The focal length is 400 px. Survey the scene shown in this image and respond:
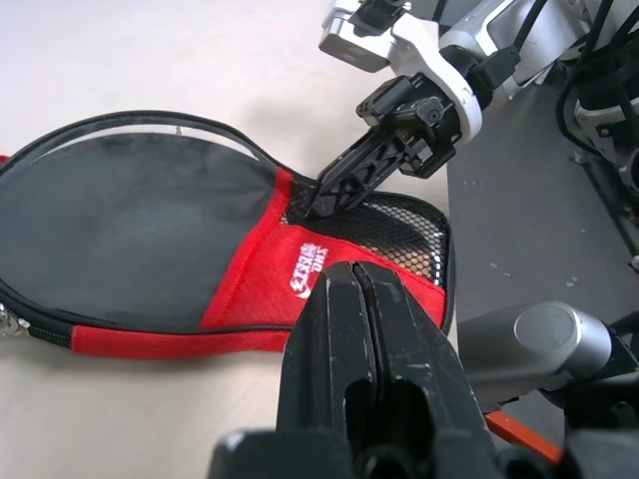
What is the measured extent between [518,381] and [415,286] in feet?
0.849

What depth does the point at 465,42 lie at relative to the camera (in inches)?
9.72

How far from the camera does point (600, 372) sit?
36.3 centimetres

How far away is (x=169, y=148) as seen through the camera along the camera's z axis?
10.58 inches

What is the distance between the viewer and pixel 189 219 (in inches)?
9.91

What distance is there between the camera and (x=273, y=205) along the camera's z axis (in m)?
0.262

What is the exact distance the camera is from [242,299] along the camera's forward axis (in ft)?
0.717

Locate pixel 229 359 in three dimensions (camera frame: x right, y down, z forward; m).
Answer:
(-0.047, 0.063, 0.207)

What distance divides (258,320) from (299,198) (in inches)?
3.52

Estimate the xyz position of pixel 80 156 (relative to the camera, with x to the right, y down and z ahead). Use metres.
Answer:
(-0.153, -0.054, 0.251)

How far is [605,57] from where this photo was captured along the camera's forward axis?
0.248 m

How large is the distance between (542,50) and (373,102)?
12.1cm

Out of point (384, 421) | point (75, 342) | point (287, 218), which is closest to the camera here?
point (384, 421)

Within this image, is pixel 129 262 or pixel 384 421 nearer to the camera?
pixel 384 421

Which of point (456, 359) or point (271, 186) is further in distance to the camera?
point (271, 186)

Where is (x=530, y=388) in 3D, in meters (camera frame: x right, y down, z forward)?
(0.214, 0.151, 0.396)

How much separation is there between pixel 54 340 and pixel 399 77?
22.9 cm

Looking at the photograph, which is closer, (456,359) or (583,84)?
(456,359)

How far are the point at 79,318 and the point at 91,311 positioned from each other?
0.013 meters

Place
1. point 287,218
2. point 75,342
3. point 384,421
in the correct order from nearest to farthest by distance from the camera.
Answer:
point 384,421 → point 75,342 → point 287,218

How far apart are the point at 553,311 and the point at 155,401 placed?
0.360 meters

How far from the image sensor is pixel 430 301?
0.683 feet

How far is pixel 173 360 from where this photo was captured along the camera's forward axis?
0.659ft
